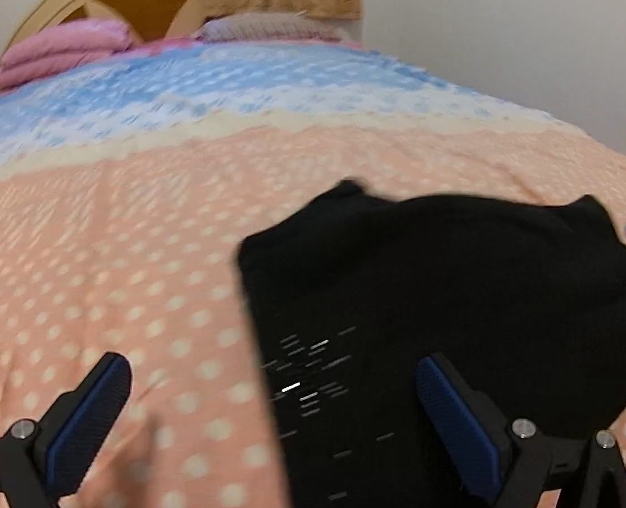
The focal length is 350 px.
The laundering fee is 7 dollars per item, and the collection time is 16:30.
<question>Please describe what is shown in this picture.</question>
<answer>A black cloth item with silvery marks lies on a bed with a peach, white and blue patterned cover, with pillows at the far end and two gripper fingers in the foreground.</answer>
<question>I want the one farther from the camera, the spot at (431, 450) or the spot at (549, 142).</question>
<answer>spot at (549, 142)</answer>
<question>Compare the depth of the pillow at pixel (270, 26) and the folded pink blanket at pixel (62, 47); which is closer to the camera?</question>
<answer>folded pink blanket</answer>
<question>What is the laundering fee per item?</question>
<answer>The laundering fee is 7 dollars per item.</answer>
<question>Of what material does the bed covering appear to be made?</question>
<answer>Soft woven fabric.</answer>
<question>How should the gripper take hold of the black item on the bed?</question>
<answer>Pinch an edge and lift gently.</answer>
